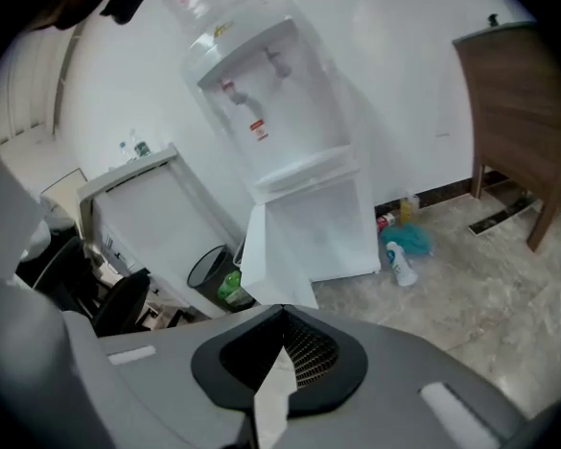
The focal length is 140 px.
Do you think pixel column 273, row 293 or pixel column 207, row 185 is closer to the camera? pixel column 273, row 293
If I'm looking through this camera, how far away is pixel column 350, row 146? 258 millimeters
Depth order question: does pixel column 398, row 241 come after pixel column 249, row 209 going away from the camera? no
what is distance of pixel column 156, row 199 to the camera 513 millimeters
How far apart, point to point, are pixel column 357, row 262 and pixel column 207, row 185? 741 millimeters
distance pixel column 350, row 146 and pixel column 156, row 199 718 millimeters
